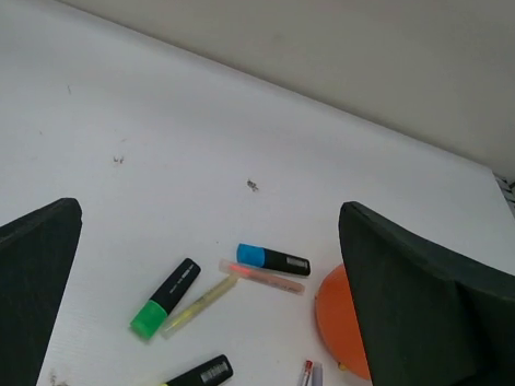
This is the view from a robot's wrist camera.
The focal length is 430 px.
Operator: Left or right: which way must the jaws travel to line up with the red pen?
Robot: Right.
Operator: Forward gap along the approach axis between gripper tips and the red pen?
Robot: 4.8 cm.
